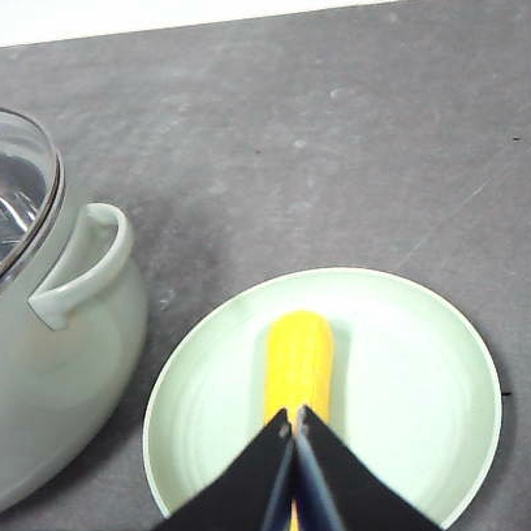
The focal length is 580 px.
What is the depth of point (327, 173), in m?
0.51
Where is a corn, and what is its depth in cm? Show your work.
Position in the image: (299, 357)
Edge pixels: (267, 368), (329, 371)
Apparent size = √((329 − 267)² + (371 − 368)²) = 62 px
Actual size ≈ 3.6 cm
Depth = focal length × actual size ÷ apparent size = 580 × 3.6 ÷ 62 = 33.7 cm
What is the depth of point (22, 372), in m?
0.29
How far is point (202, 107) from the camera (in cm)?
62.7
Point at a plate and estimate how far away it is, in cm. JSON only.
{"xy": [415, 376], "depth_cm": 35.0}
